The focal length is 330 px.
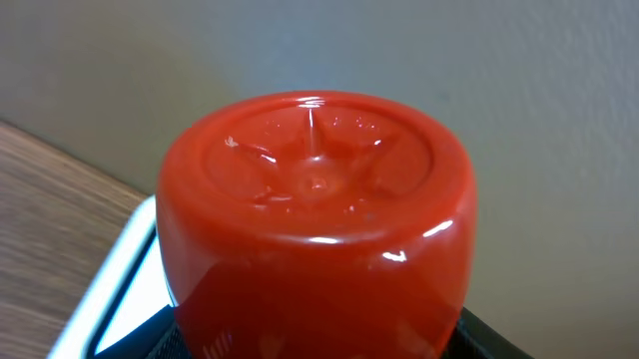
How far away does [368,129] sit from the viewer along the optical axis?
0.129 m

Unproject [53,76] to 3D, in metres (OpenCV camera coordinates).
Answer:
(-0.147, -0.057, 0.179)

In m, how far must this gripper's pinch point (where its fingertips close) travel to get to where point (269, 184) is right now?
0.038

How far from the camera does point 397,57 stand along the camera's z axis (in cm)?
16.2

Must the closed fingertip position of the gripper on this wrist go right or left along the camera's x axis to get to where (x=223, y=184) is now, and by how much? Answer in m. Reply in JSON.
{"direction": "left", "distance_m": 0.028}

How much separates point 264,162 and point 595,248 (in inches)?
11.61

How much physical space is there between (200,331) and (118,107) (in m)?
0.163

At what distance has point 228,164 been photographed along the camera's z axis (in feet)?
0.343

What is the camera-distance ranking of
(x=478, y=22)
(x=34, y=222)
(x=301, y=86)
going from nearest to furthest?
(x=478, y=22), (x=301, y=86), (x=34, y=222)

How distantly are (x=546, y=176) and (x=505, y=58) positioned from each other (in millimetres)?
96

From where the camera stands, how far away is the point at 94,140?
0.688 ft

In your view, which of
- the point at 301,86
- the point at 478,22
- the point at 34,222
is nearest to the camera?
the point at 478,22

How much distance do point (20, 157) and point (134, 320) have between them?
14.9cm

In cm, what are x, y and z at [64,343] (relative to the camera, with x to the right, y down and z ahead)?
(-10.2, 6.7, 12.9)

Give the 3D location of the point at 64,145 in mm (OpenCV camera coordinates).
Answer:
(-169, -22, 215)

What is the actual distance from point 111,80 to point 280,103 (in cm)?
12.0

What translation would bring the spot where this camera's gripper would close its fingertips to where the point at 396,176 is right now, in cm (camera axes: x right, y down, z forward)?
(3.2, -3.6, 3.2)

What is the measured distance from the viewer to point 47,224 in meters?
0.200

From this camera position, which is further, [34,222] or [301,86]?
[34,222]

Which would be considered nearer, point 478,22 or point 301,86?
point 478,22

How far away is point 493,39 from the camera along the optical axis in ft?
0.504

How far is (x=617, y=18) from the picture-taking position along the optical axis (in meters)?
0.145

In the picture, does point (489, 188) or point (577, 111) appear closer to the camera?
point (577, 111)

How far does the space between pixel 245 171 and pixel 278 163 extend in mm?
12

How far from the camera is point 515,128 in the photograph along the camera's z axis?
18.7cm

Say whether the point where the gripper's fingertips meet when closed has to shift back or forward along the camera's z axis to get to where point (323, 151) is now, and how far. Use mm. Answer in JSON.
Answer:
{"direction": "forward", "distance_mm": 25}

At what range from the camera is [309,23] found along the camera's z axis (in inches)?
6.03
